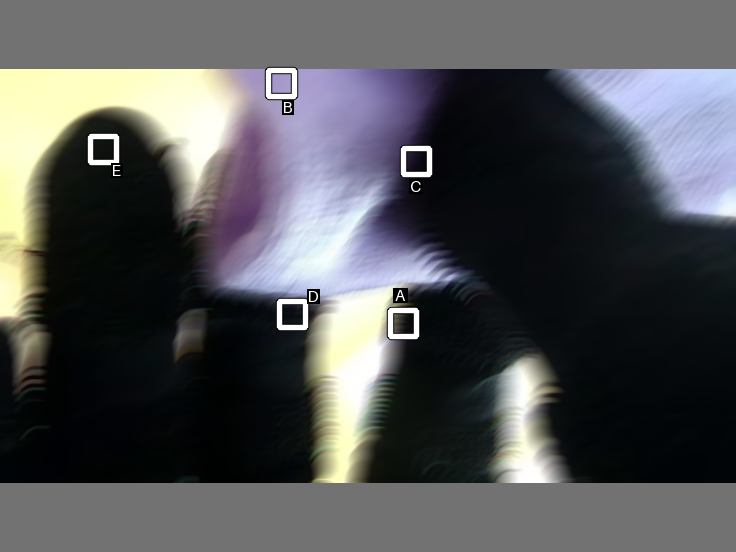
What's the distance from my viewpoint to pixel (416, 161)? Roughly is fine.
86 mm
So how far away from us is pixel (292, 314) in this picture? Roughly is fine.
115 mm
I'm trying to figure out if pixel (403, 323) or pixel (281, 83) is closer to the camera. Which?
pixel (281, 83)
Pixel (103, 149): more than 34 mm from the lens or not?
yep
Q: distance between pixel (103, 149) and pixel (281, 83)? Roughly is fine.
31 mm
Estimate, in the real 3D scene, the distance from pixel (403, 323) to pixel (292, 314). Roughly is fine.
24 mm
